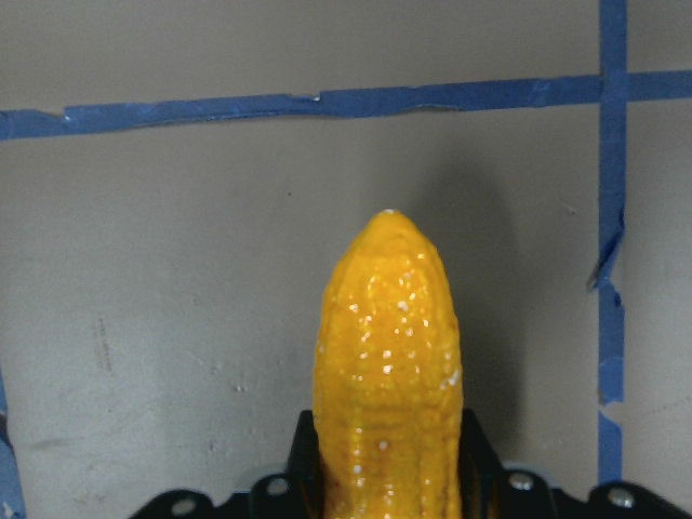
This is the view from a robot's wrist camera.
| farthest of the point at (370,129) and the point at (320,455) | The point at (370,129). |
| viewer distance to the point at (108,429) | 18.9 cm. |
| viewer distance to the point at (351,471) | 13.0 cm. |
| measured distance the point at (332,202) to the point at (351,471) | 9.1 cm. |
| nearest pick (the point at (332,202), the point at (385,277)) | The point at (385,277). |
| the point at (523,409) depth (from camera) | 19.4 cm. |
